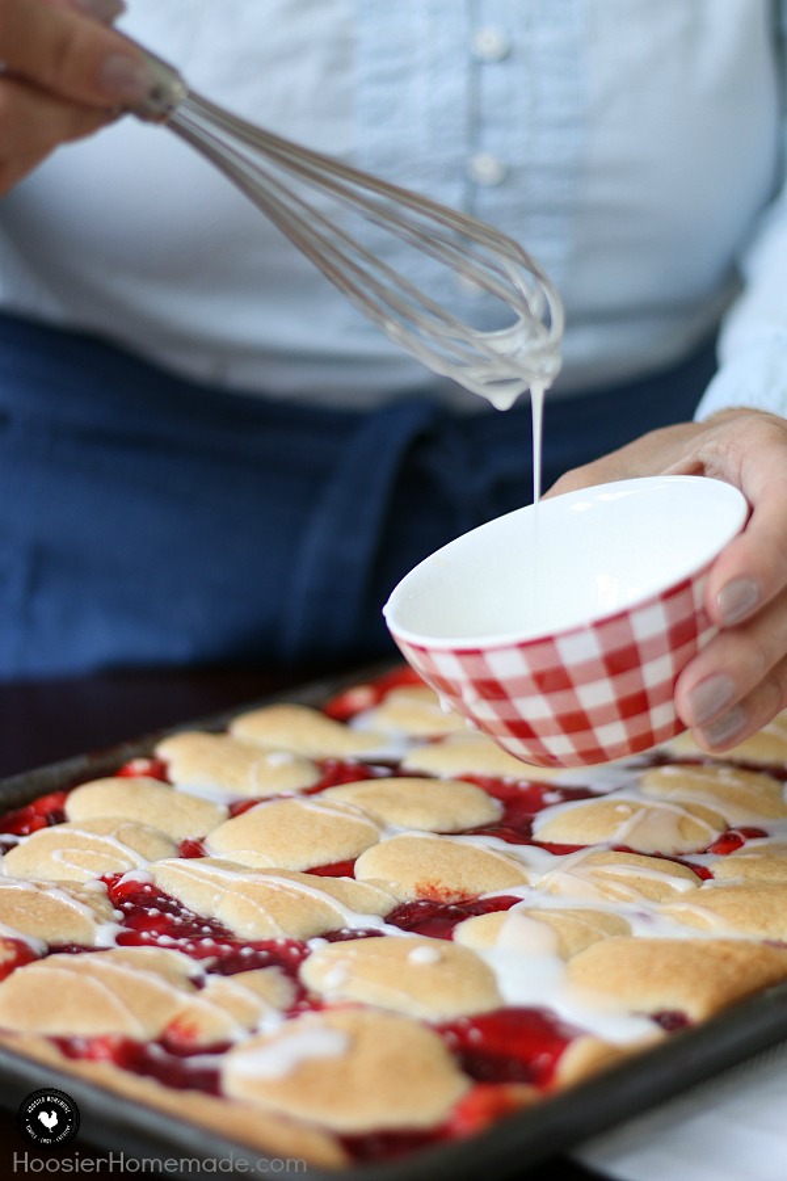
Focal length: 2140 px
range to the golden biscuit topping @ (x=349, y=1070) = 54 centimetres
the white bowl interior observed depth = 71 centimetres
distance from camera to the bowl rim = 61 centimetres
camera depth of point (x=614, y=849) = 69 centimetres
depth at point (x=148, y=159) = 88 centimetres
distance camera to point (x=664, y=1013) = 58 centimetres
